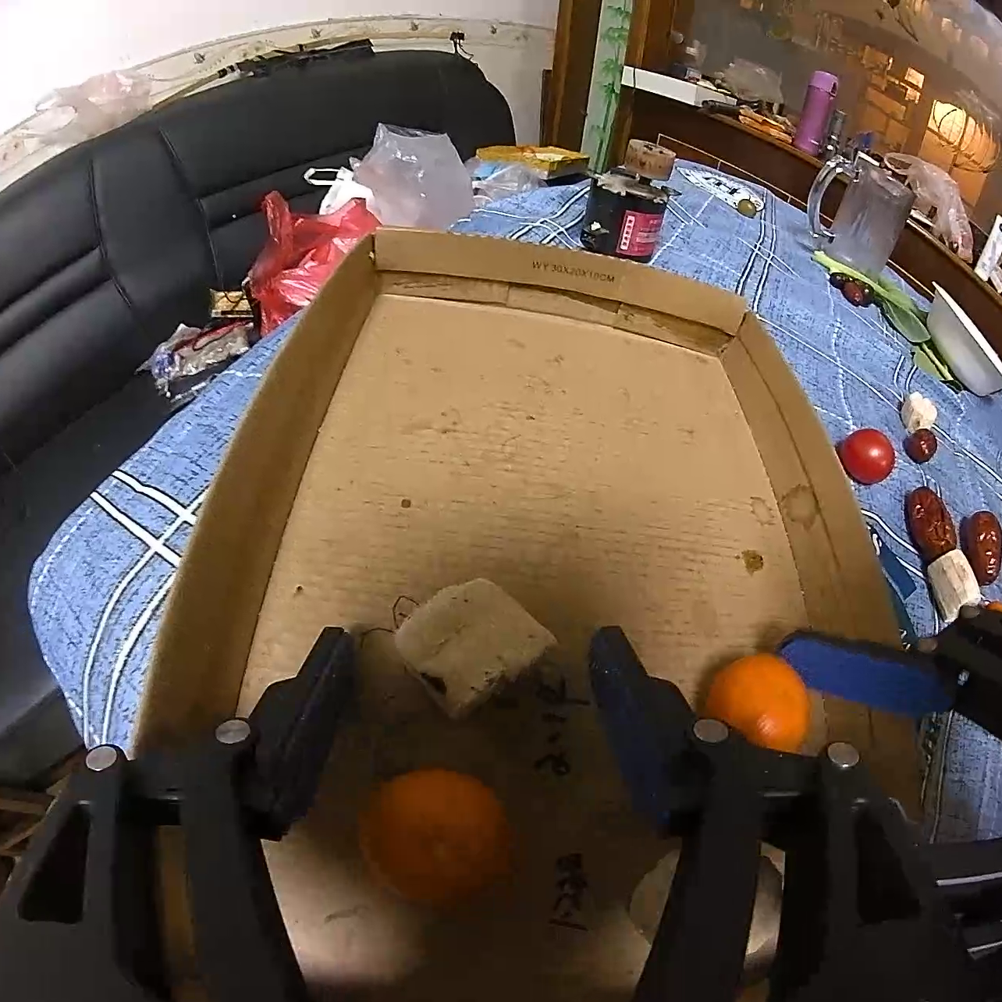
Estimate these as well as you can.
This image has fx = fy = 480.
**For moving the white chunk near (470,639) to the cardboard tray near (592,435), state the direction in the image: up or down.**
up

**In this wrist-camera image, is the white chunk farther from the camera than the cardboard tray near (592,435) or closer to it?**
closer

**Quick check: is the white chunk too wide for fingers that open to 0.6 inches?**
Yes.

